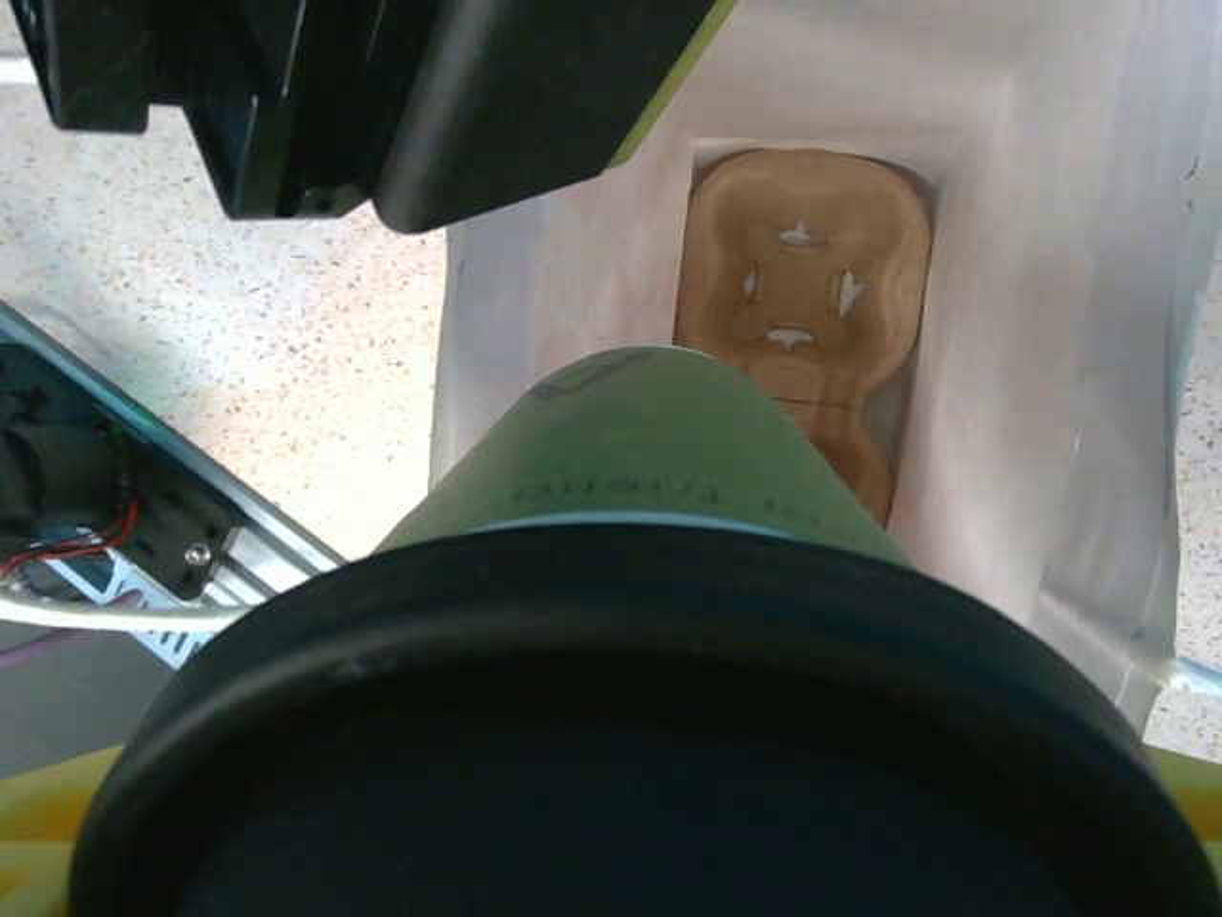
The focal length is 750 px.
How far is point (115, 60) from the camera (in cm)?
8.8
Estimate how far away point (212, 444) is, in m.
0.453
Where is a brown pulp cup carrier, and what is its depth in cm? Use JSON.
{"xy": [808, 239], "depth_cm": 33.8}
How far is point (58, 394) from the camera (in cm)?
46.1
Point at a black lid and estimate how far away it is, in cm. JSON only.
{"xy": [592, 717], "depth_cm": 5.5}
